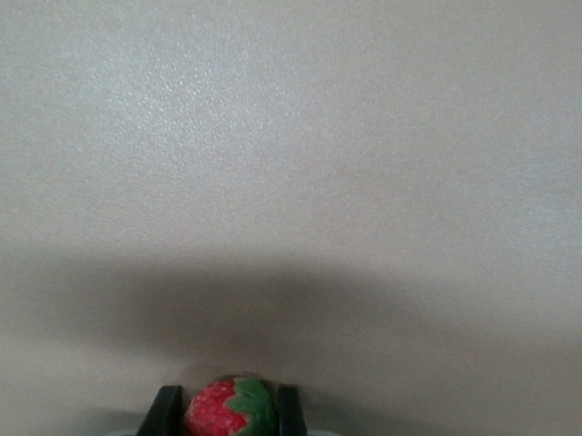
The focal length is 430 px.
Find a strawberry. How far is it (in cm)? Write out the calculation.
Location: (232, 417)
Endpoints: (184, 427), (277, 427)
Size in pixels = 277 − 184 = 93 px
Physical size ≈ 2.9 cm
Distance = focal length × physical size ÷ size in pixels = 430 × 2.9 ÷ 93 = 13.4 cm
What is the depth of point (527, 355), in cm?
15.6
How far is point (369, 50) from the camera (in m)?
0.140
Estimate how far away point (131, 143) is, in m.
0.138
